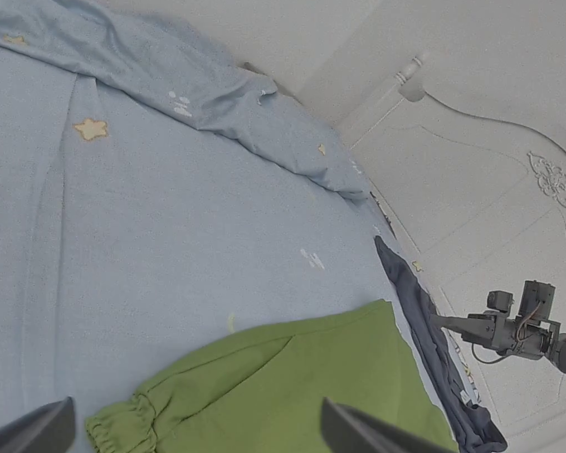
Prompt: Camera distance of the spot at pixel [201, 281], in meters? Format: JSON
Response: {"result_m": 0.211}

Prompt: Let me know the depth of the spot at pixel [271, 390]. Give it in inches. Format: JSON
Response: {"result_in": 7.2}

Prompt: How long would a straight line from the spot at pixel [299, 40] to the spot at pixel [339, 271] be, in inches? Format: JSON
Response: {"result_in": 56.9}

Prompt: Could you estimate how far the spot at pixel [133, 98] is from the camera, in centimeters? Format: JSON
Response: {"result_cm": 32.5}

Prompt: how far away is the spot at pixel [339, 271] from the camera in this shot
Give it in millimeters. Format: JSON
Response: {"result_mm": 442}

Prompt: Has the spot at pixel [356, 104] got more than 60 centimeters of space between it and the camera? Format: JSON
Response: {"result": true}

